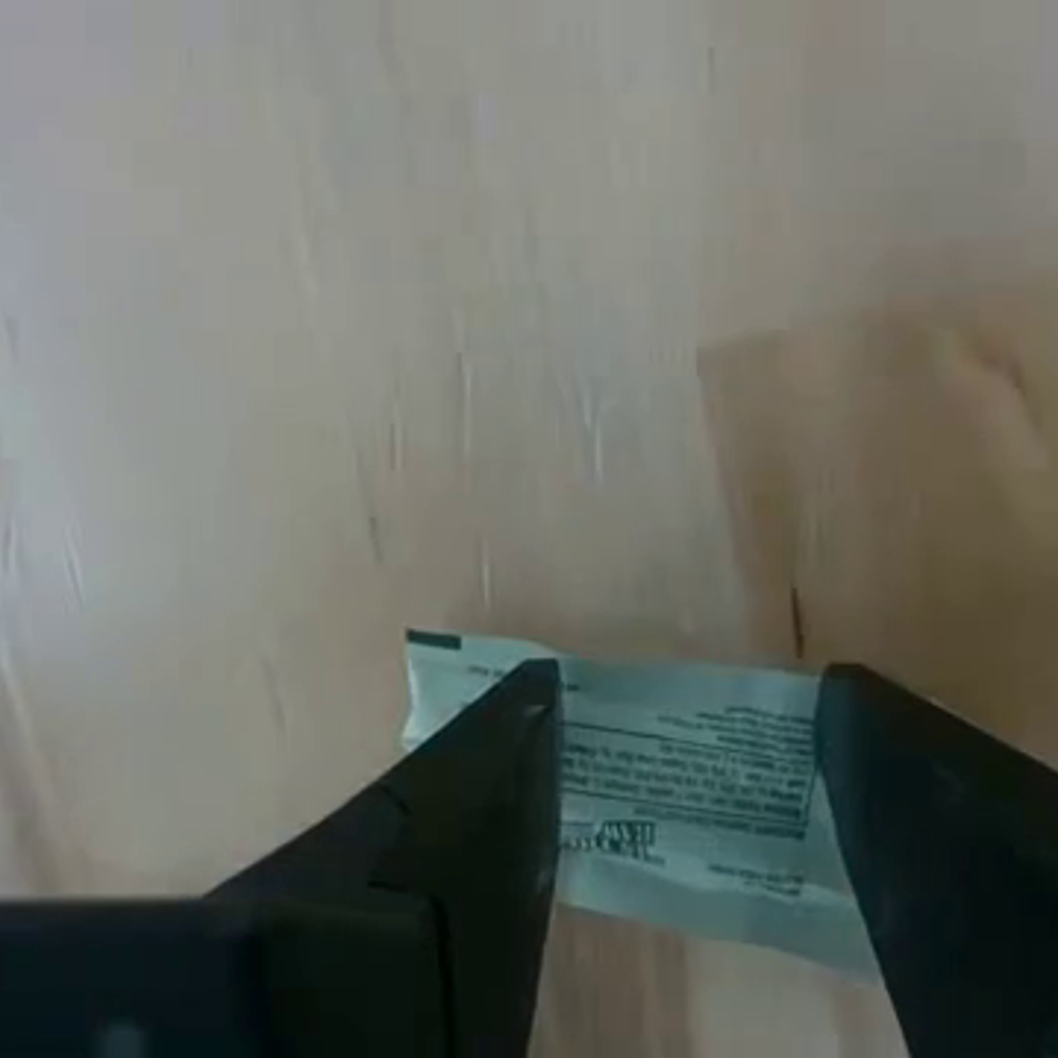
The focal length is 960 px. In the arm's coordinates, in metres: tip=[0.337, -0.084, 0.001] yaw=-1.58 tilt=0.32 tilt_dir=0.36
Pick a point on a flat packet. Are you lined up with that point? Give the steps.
Flat packet: at (674, 800)
Spot straight below the gripper: (698, 703)
Error right in the picture ≈ -0.003 m
Error up in the picture ≈ -0.010 m
Picture right, in the arm's axes = (cos(yaw), sin(yaw)) = (cos(-1.58), sin(-1.58)) = (-0.009, -1.000)
Picture up, in the arm's axes = (-sin(yaw), cos(yaw)) = (1.000, -0.009)
Move = error right × picture right + error up × picture up = -0.003 × (-0.009, -1.000) + (-0.010) × (1.000, -0.009) = (-0.010, 0.003) m
New position = tip + move = (0.337, -0.084) + (-0.010, 0.003) = (0.327, -0.081) m
Length of the move = √((-0.010)² + 0.003²) = 0.010 m
Lined up (within 0.02 m)? 0.010 < 0.02, so yes
